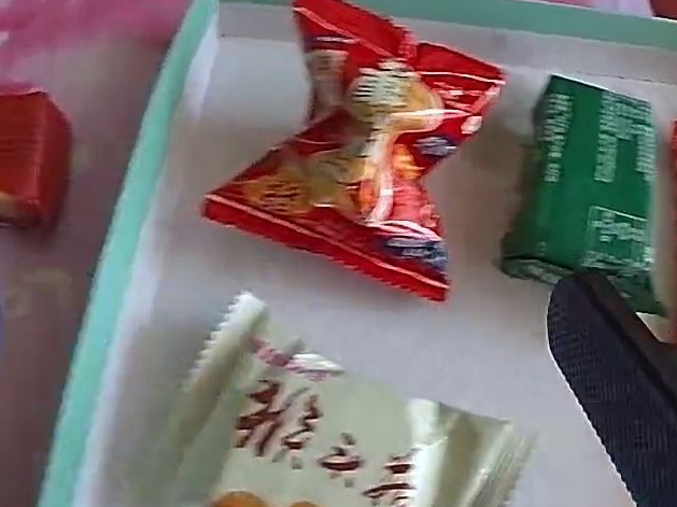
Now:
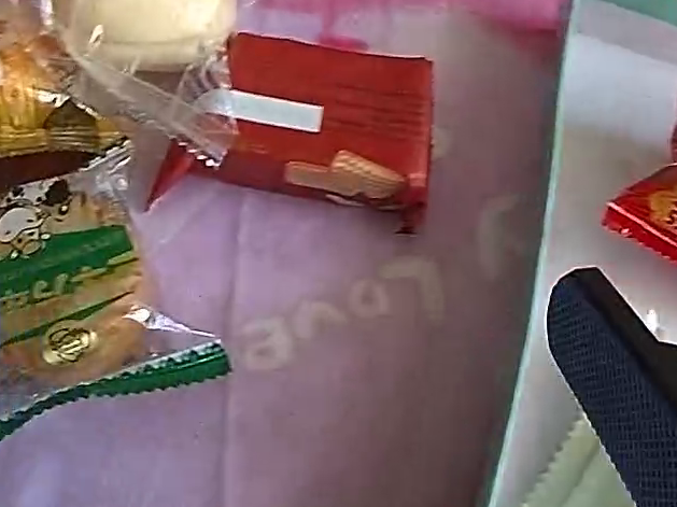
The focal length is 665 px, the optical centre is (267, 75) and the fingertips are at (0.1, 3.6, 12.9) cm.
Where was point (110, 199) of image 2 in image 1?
out of view
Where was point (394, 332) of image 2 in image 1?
[31, 330]
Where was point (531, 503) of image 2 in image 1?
[145, 471]
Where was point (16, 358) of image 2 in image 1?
out of view
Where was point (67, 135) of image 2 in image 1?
out of view
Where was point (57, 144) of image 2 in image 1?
out of view
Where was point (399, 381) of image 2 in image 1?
[36, 372]
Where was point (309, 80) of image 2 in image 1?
out of view
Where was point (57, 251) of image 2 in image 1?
out of view
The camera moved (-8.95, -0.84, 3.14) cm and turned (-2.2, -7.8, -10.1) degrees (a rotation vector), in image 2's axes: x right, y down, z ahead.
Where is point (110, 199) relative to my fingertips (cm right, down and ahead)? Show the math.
Same point in image 1: out of view, so can't triangulate
Depth by eye ≈ 16.4 cm
Right of the camera ≈ -4.0 cm
Down from the camera ≈ 3.2 cm
Offset = (right, down, depth) − fingertips = (-4.0, 3.2, 16.4) − (0.1, 3.6, 12.9) = (-4.1, -0.4, 3.5) cm
If I closed now, would that point be between the fingertips? no
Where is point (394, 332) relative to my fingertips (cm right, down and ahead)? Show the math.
Same point in image 1: (31, 330)
Lens distortion: too large to triangulate
Depth by eye ≈ 16.0 cm
Right of the camera ≈ 3.3 cm
Down from the camera ≈ 6.6 cm
Offset = (right, down, depth) − fingertips = (3.3, 6.6, 16.0) − (0.1, 3.6, 12.9) = (3.2, 3.0, 3.1) cm
If I closed now, would that point be between the fingertips? no
